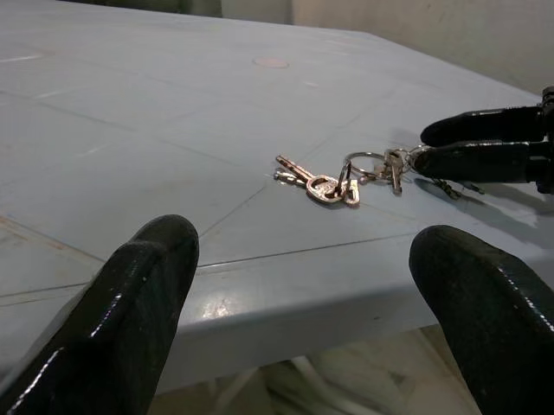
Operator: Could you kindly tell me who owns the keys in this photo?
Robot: Sorry, the photo can't tell me that.
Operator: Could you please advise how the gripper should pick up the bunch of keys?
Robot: Gently, with a firm pinch.
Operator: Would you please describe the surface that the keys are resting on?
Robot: They are resting on a pale grey or white tabletop with thin lines across it.
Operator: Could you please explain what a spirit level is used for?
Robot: A spirit level is used to check whether a surface is perfectly horizontal or vertical.
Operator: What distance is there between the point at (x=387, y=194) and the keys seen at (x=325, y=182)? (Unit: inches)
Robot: 1.7
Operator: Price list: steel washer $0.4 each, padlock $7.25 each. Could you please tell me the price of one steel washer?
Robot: $0.4 each
